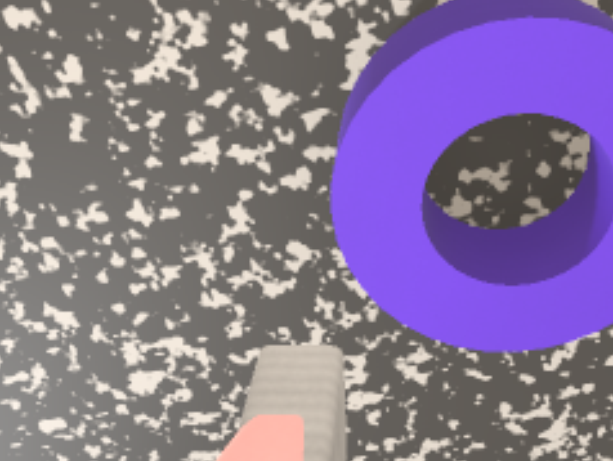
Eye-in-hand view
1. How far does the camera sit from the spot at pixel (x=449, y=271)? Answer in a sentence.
That's 0.124 m.
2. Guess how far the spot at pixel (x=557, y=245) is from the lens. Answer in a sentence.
The spot at pixel (x=557, y=245) sits about 0.128 m away.
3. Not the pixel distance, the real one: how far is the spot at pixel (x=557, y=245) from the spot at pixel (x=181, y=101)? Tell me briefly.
About 0.072 m.
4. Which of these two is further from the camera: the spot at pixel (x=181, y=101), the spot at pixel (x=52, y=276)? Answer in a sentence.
My answer is the spot at pixel (x=52, y=276).
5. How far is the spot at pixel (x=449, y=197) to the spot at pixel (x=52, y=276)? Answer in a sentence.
I'd say 0.081 m.
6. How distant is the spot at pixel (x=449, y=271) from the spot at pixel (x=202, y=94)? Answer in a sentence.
It's about 0.054 m.
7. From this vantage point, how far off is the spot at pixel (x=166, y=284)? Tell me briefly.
Roughly 0.154 m from the viewpoint.
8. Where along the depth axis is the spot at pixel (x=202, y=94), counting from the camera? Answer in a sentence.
The depth is 0.132 m.
